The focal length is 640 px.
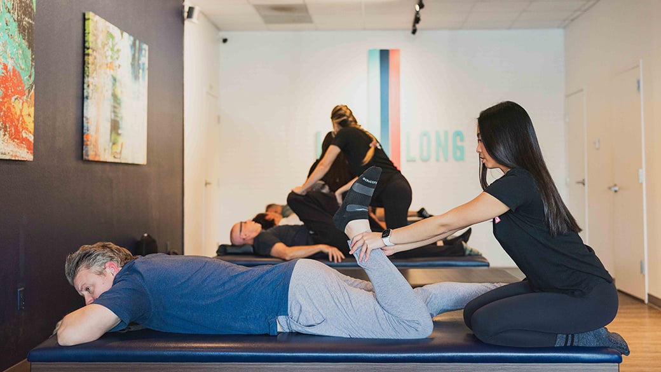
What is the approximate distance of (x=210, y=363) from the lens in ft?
6.79

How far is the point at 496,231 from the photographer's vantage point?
223cm

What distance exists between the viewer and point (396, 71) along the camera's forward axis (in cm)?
809

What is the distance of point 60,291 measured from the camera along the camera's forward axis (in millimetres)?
3848

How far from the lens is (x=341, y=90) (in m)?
8.15

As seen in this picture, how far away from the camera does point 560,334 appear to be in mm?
2111

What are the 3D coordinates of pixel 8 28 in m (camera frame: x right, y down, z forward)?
(-1.56, -0.77, 3.12)

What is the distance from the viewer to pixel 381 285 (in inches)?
86.2

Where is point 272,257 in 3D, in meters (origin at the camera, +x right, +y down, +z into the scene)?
(-0.39, 0.48, 4.33)

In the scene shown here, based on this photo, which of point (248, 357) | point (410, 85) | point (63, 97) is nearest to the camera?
point (248, 357)

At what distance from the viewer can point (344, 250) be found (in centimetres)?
446

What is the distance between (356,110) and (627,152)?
3.43 m

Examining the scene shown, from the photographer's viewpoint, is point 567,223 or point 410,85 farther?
point 410,85

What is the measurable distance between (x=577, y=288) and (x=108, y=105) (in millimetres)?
3471

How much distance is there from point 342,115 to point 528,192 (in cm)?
287

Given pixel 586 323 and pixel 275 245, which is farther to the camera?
pixel 275 245

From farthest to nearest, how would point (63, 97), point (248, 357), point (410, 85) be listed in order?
point (410, 85), point (63, 97), point (248, 357)

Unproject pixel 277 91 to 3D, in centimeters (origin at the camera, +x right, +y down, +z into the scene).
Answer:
(-68, -120, 821)

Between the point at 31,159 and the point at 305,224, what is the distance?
189 cm

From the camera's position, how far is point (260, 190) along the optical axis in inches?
322

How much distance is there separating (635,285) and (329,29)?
15.2 ft

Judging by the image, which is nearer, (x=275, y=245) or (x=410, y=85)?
(x=275, y=245)

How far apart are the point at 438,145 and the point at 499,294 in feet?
18.9
